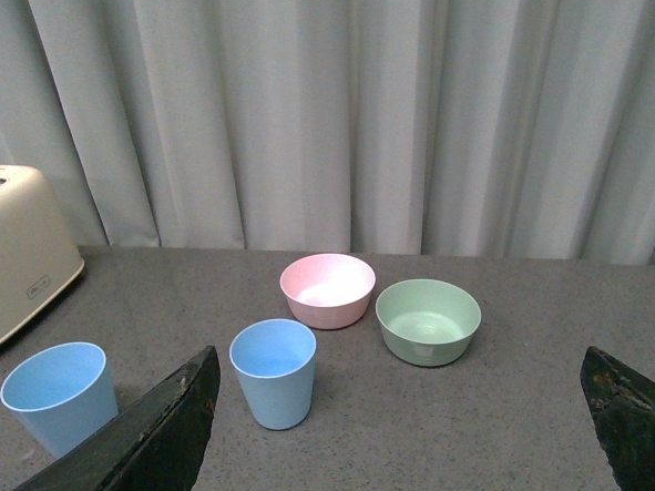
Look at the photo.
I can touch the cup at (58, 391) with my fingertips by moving 27.3 centimeters left, 22.7 centimeters down and 20.1 centimeters forward.
